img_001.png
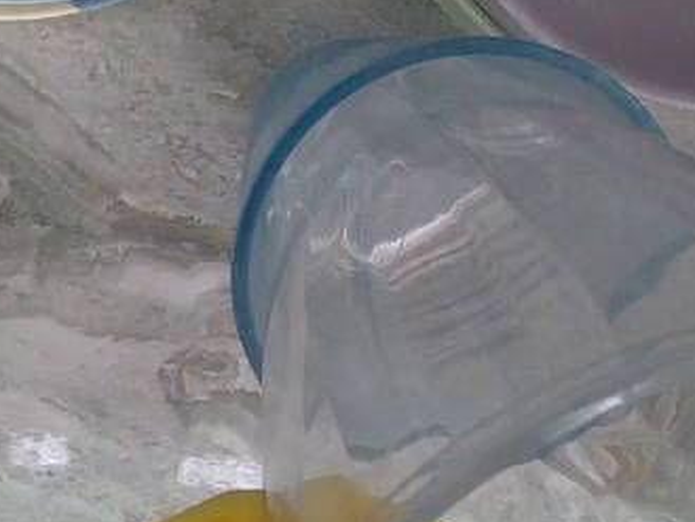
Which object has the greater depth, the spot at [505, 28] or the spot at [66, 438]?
The spot at [66, 438]

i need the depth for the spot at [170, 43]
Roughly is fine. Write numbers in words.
Twenty-six centimetres

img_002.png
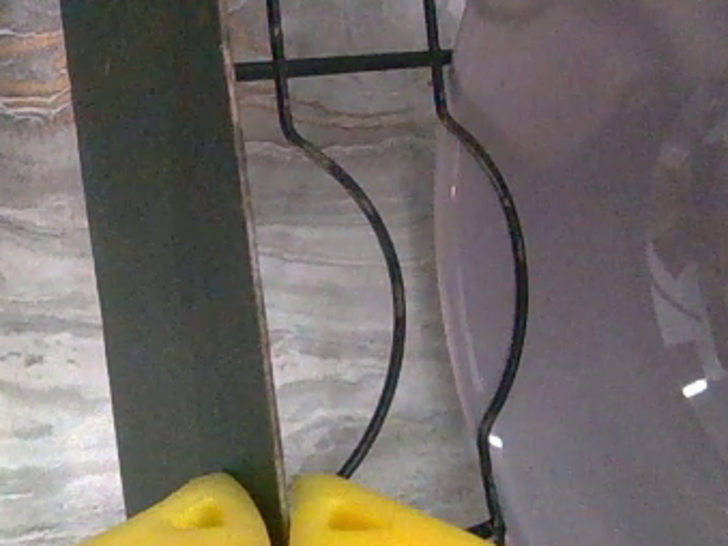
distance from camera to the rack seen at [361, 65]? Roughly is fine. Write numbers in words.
Eighteen centimetres

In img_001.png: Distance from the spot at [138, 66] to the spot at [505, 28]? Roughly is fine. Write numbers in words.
Thirteen centimetres

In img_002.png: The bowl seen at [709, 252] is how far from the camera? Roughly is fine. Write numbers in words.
Nineteen centimetres

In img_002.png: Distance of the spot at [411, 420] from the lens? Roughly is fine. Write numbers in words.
Nineteen centimetres

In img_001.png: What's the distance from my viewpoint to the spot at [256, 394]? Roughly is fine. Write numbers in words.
Thirty centimetres

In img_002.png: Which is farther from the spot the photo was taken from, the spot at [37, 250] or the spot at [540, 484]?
The spot at [540, 484]

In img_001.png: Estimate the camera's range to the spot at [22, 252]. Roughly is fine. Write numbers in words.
Twenty-eight centimetres

